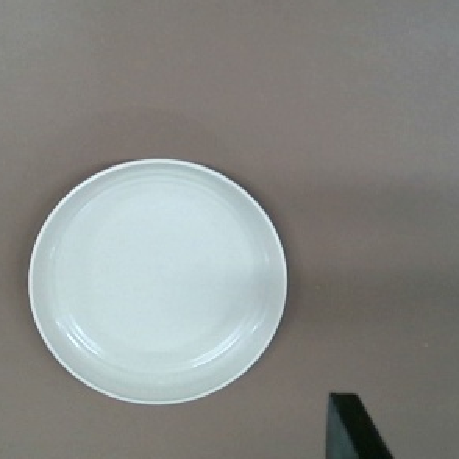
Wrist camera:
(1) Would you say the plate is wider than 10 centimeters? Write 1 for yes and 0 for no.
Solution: 1
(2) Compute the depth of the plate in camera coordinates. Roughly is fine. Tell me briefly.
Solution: Roughly 48 centimeters.
